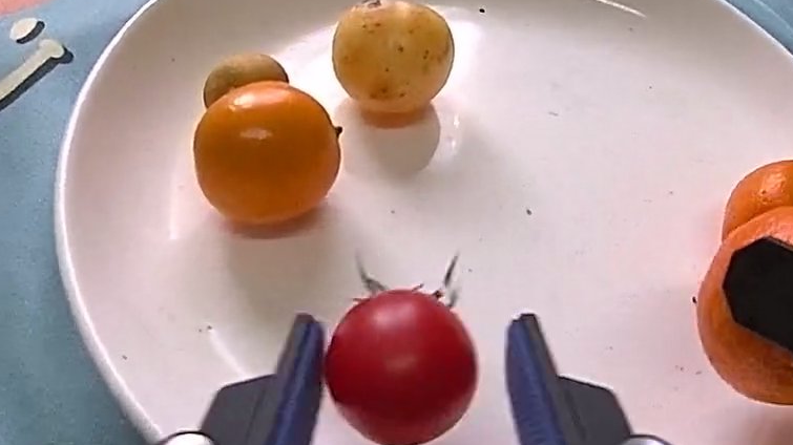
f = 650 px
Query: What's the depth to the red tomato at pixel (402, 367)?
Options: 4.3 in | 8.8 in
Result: 4.3 in
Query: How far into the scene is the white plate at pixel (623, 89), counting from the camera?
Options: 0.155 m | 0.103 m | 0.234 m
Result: 0.234 m
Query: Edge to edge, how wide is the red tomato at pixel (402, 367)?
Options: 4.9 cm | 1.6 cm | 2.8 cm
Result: 2.8 cm
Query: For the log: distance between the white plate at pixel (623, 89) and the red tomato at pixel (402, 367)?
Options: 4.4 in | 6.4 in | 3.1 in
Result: 6.4 in
